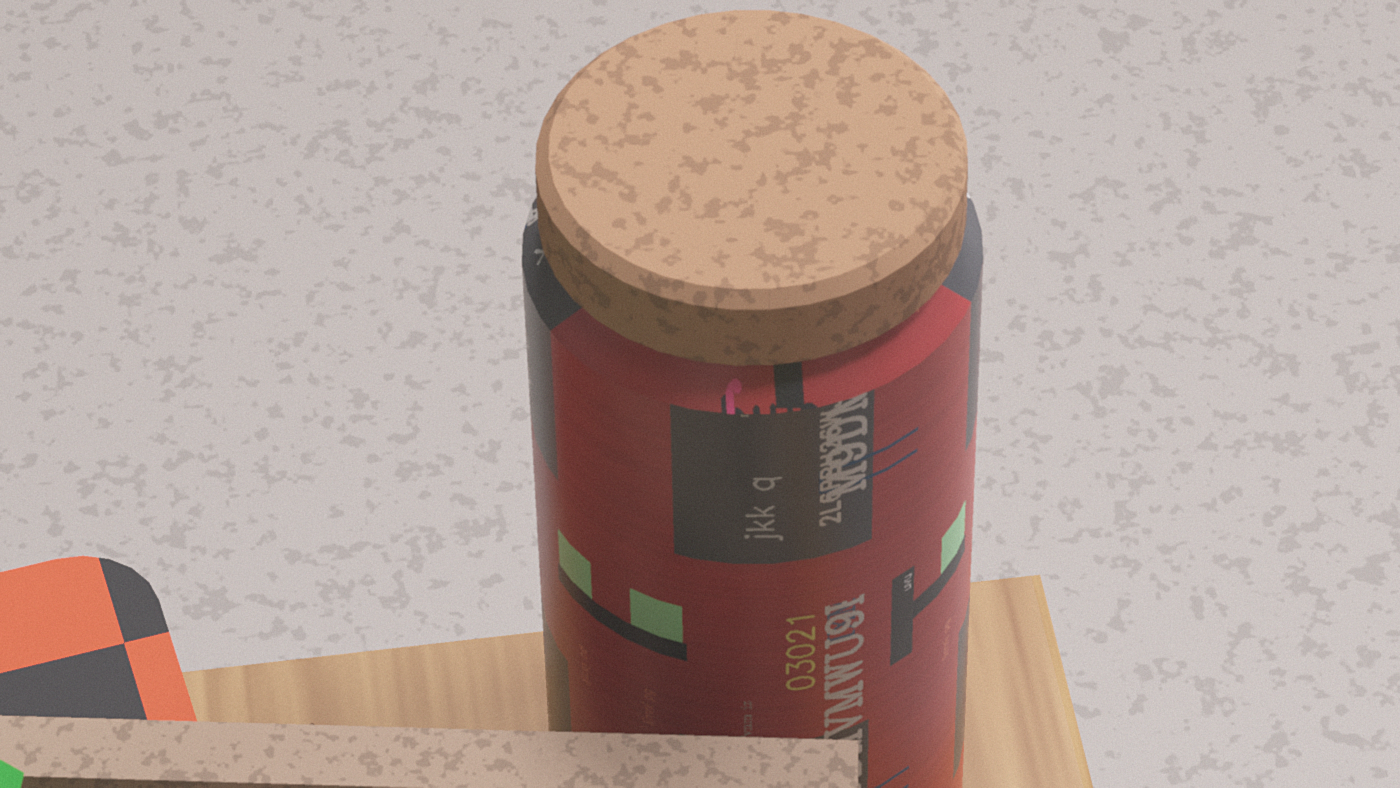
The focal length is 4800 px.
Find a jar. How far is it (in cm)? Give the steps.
Pixel: (756, 392)
Opposite edges: (529, 387), (977, 405)
Apparent size = sqrt((977 - 529)^2 + (405 - 387)^2) = 448 px
Actual size: about 6.5 cm
Distance = focal length * actual size / apparent size = 4800 * 6.5 / 448 = 69.6 cm
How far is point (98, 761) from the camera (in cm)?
69.2
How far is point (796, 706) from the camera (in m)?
0.714
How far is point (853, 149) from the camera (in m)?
0.675
